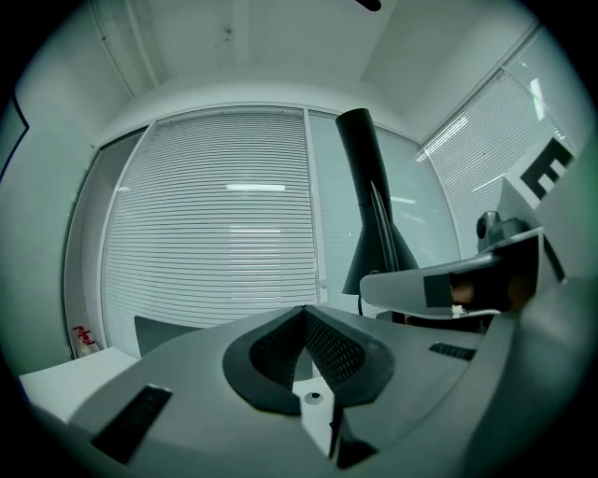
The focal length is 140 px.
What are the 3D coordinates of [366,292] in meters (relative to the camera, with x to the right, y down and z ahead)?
(0.060, 0.049, 0.115)

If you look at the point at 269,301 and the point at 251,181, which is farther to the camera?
the point at 251,181

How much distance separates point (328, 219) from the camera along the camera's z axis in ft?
2.173

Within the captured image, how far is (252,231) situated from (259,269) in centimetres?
16.2

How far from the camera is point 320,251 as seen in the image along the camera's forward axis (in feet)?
1.963

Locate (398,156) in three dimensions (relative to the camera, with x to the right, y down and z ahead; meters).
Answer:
(0.793, -0.664, 0.909)

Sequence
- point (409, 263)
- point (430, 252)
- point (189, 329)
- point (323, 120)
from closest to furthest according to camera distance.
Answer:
point (409, 263), point (189, 329), point (430, 252), point (323, 120)

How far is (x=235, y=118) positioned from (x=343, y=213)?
955 mm

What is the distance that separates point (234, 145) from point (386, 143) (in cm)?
113.9

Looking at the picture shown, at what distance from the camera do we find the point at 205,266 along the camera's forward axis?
1.689ft

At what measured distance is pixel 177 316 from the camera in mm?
435

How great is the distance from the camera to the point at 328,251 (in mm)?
626

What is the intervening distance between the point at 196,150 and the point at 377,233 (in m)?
0.976

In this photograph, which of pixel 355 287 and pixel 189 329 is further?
pixel 189 329

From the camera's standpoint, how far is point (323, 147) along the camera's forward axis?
77.6 centimetres

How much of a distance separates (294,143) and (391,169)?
69.8cm

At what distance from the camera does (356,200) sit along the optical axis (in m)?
0.719

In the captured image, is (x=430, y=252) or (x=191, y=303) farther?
(x=430, y=252)

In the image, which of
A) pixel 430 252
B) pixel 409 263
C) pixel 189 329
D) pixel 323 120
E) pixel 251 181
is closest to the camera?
pixel 409 263

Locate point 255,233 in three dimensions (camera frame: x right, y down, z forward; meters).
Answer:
(-0.192, -0.019, 0.588)

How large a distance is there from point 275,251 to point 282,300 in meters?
0.203

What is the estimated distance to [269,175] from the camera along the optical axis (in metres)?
0.668

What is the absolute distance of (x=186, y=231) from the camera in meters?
0.530
